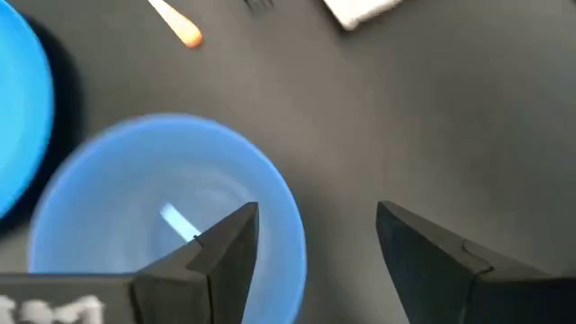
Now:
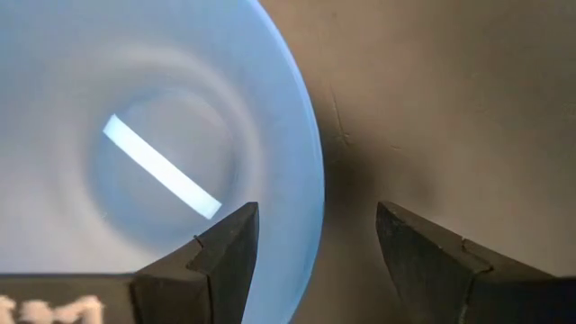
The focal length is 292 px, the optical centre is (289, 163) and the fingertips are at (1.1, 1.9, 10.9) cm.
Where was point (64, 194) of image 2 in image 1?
[120, 252]
